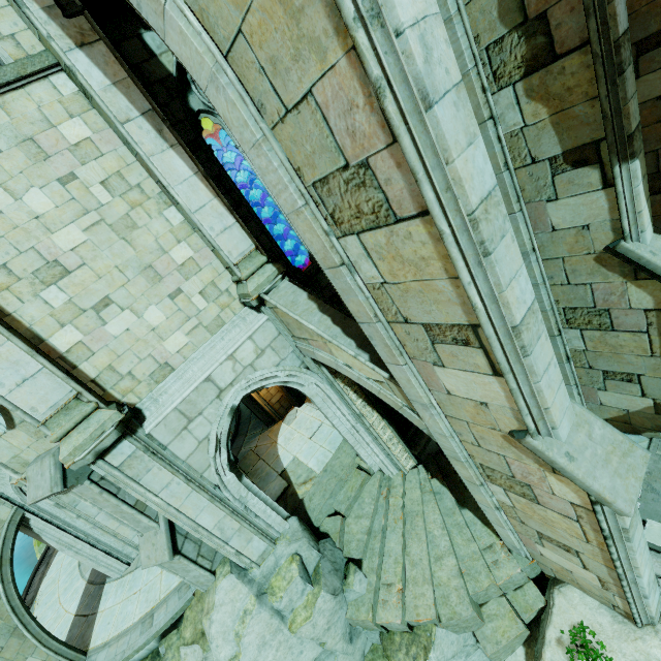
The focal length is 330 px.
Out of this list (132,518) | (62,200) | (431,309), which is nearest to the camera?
(431,309)

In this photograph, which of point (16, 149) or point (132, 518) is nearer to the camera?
point (16, 149)

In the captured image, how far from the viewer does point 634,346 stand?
7.06 metres

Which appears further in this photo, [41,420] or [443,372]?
[41,420]

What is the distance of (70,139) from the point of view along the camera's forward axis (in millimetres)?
5605

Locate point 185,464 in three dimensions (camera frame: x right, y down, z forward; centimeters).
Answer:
(-290, 268, 661)

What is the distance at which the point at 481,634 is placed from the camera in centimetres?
743

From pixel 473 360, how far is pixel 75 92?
764 cm

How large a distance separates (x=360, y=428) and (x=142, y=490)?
5.36m

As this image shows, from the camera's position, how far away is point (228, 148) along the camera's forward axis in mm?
11312

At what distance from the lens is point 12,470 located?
6.07m

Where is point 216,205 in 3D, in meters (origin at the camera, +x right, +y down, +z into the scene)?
(-2.26, -2.49, 6.55)

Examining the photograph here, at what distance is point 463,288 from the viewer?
3.20 m

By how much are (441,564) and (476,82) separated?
33.4 ft

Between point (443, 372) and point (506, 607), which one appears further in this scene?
point (506, 607)

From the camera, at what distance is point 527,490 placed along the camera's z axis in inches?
212

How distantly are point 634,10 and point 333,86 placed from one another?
10.2 metres

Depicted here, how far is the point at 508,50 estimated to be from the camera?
504 cm

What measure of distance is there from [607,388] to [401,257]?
8.17 metres

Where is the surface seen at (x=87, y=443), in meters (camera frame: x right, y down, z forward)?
(-3.97, 1.85, 5.40)

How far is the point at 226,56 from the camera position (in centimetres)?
306

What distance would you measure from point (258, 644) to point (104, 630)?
302 inches

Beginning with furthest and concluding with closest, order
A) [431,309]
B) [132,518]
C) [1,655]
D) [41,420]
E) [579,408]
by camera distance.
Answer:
[1,655] > [132,518] > [41,420] > [579,408] > [431,309]
